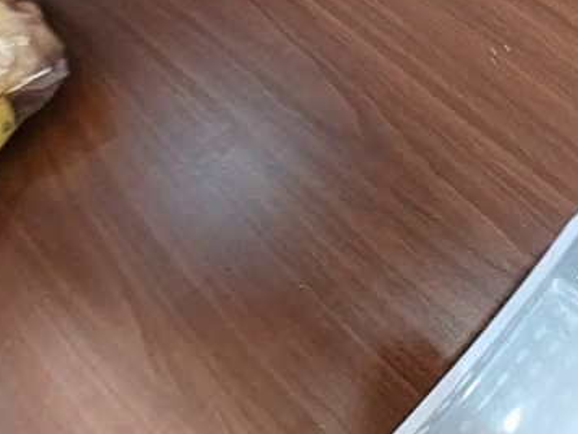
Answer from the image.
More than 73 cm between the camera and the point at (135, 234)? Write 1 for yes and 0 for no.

0

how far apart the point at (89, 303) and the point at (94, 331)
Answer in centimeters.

1.8 cm.

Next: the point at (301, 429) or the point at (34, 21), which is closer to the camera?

The point at (301, 429).

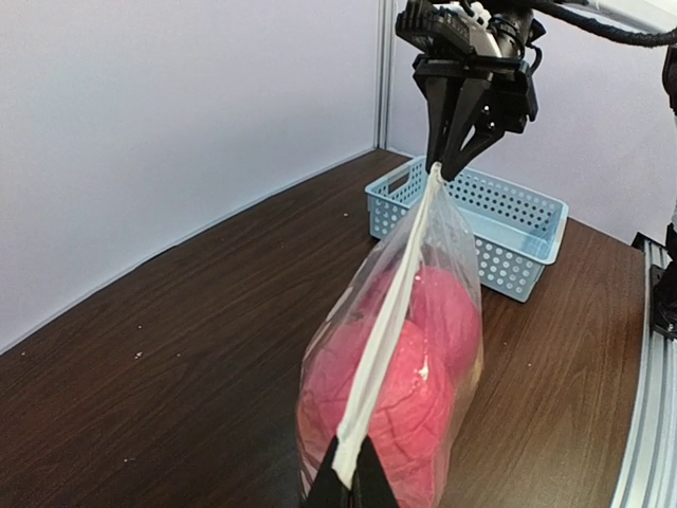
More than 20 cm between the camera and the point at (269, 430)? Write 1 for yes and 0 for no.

1

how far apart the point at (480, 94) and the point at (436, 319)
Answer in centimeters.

17.3 cm.

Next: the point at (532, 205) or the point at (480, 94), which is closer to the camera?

The point at (480, 94).

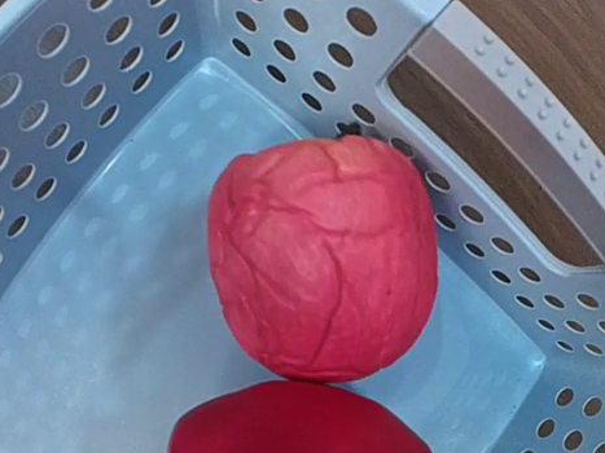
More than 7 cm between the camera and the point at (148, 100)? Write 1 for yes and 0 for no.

1

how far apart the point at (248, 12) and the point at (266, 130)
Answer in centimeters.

4.7 cm.

